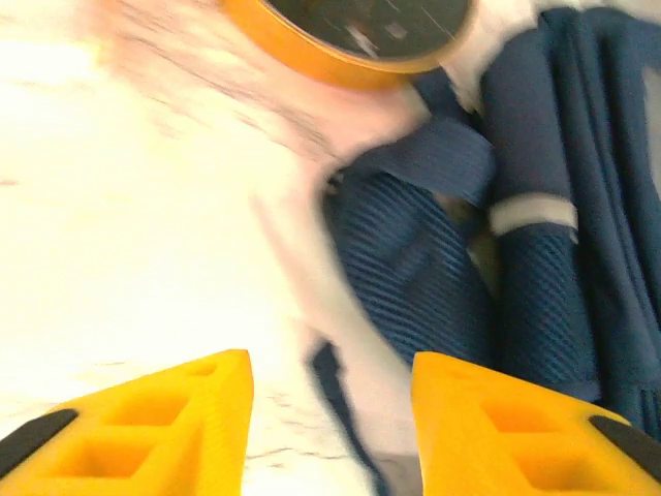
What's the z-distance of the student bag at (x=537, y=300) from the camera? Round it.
Roughly 16 cm.
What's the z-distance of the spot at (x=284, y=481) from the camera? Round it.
Roughly 15 cm.
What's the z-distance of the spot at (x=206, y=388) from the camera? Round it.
Roughly 7 cm.
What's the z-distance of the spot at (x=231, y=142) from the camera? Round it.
Roughly 16 cm.
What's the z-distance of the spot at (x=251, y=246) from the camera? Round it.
Roughly 16 cm.
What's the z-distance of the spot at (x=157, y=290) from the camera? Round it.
Roughly 14 cm.
